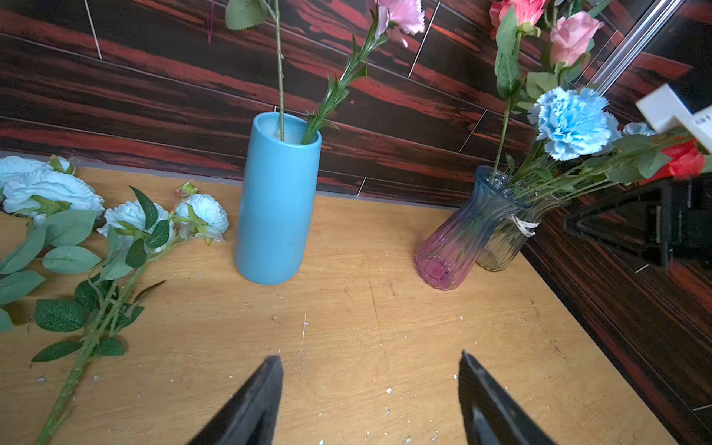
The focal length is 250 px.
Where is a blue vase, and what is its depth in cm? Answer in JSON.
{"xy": [283, 164], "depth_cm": 26.1}
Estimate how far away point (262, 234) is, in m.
0.310
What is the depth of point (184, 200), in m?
0.358
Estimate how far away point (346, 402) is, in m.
0.304
